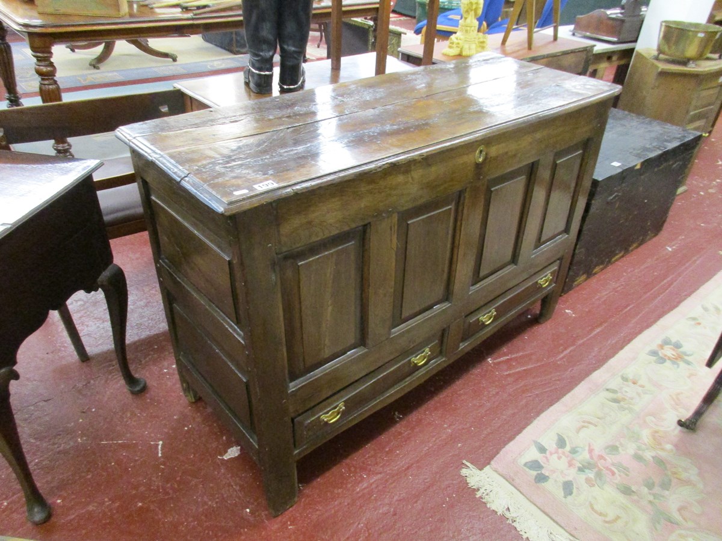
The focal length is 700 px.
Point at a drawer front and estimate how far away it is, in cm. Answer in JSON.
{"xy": [364, 394], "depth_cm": 185.0}
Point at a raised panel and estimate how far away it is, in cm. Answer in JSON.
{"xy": [322, 302], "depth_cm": 161.2}
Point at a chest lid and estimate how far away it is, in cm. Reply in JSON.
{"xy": [351, 128], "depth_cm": 169.2}
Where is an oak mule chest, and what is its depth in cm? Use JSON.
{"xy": [360, 237], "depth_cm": 160.1}
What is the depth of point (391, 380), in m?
1.920
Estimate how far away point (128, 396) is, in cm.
213.1
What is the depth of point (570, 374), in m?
2.271
